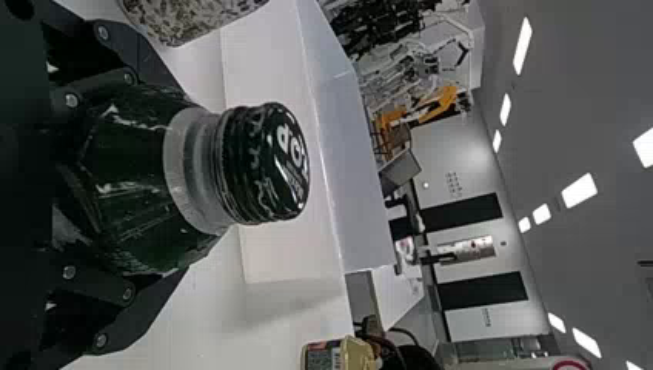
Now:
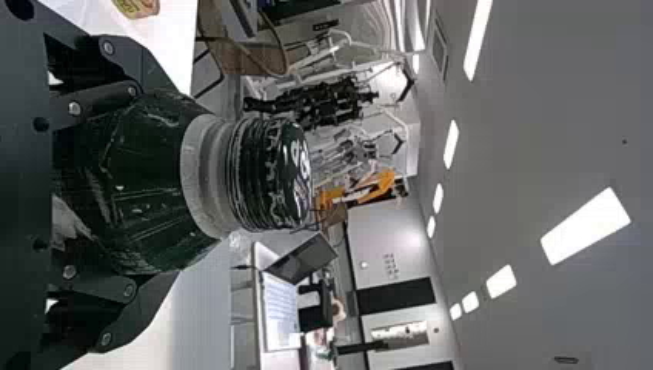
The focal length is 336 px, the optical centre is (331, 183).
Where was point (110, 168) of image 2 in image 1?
moved
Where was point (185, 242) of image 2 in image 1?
on the gripper
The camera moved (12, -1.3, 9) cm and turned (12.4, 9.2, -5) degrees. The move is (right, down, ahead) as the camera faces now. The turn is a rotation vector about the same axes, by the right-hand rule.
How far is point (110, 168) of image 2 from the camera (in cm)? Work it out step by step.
Match in image 1: it moved, so can't triangulate
Depth by eye ≈ 9.7 cm
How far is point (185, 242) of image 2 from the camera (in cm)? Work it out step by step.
Match in image 1: it moves with the camera, so can't triangulate
Depth by eye ≈ 10.8 cm
